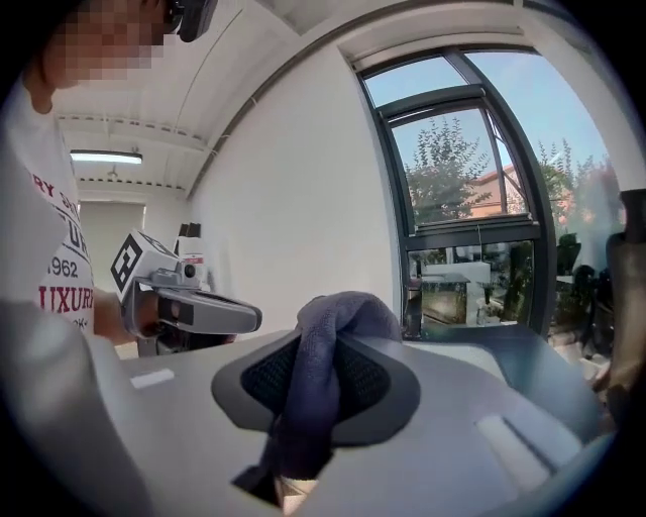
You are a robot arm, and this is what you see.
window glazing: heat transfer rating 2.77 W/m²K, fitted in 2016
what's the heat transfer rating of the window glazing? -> the window glazing is rated at 2.77 W/m²K.
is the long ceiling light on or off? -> the ceiling light is on.
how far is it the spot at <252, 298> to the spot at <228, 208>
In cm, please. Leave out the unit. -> 97.2
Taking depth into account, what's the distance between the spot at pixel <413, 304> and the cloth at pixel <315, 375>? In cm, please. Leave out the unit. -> 44.2
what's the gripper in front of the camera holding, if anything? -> it's holding a dark purplish-grey cloth.
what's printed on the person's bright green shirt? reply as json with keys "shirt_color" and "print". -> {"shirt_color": "white, not bright green", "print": "lettering, including the number 1962"}
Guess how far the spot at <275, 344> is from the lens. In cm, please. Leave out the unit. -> 8.0
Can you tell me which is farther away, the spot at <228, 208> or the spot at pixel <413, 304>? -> spot at <228, 208>
